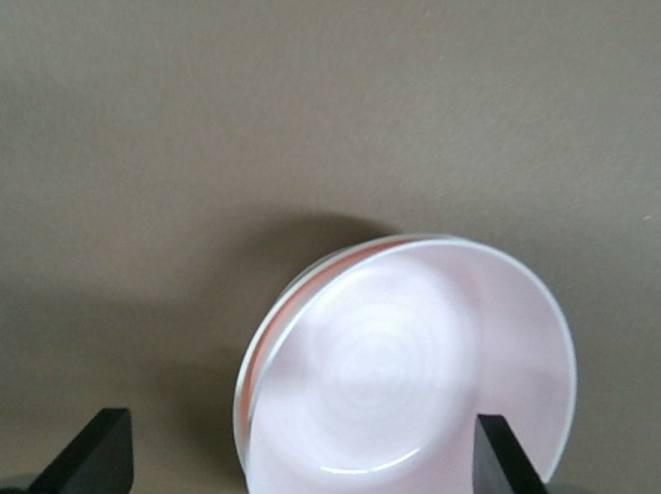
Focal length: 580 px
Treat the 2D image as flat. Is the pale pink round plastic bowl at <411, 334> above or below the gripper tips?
Above
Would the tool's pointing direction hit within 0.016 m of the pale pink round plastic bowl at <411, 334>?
No
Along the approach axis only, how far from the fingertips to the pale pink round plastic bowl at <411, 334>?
About 6.3 cm
